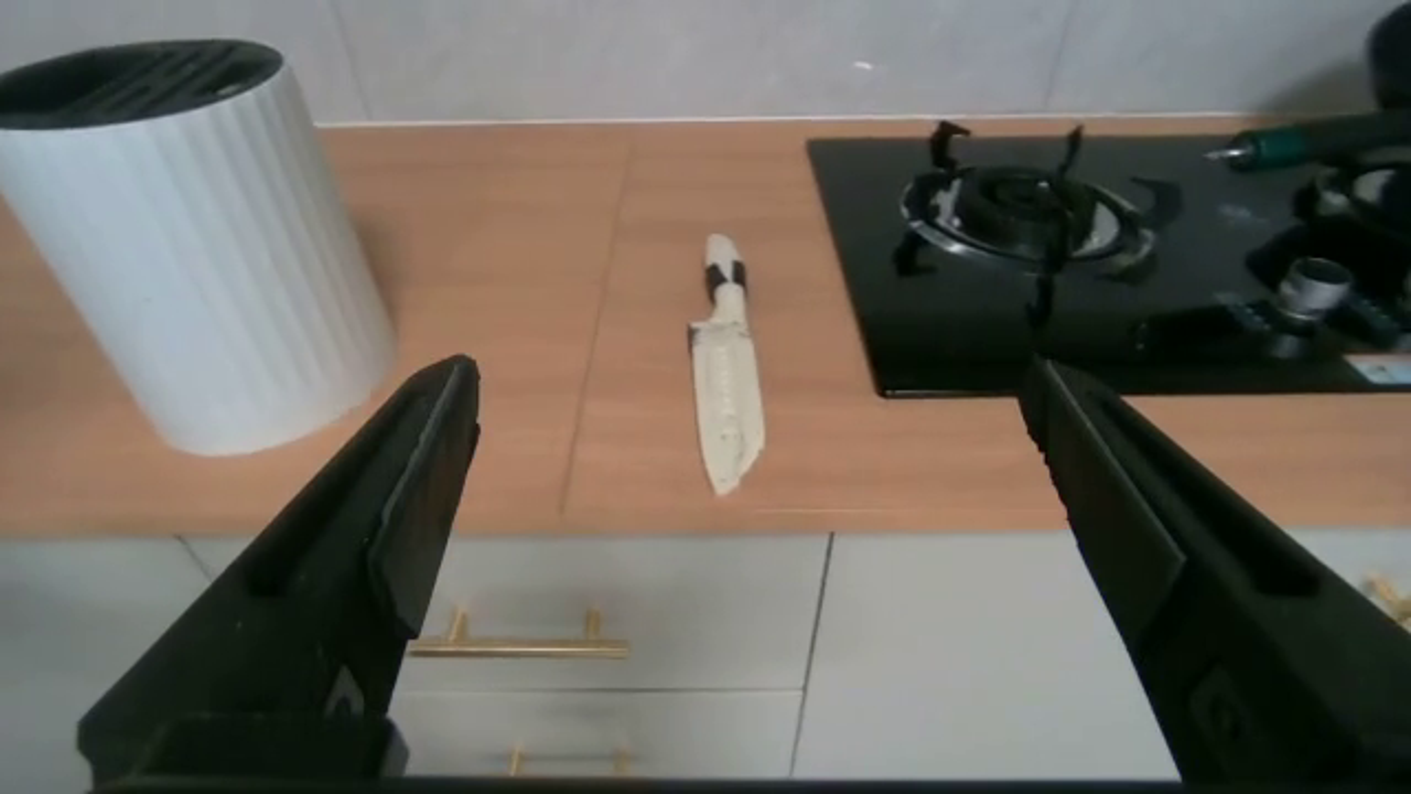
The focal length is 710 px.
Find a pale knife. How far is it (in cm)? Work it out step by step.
Pixel: (724, 378)
Endpoints: (694, 368), (757, 360)
Apparent size = √((757 - 694)² + (368 - 360)²) = 64 px
Actual size ≈ 4.2 cm
Depth = focal length × actual size / apparent size = 710 × 4.2 / 64 = 46.6 cm
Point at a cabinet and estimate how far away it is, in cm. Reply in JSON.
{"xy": [995, 640], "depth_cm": 52.7}
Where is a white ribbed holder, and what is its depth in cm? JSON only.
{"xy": [210, 243], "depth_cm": 35.0}
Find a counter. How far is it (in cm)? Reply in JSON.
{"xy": [508, 331], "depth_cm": 52.3}
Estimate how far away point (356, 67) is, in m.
0.807
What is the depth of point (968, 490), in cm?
40.4
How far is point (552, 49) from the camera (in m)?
0.790
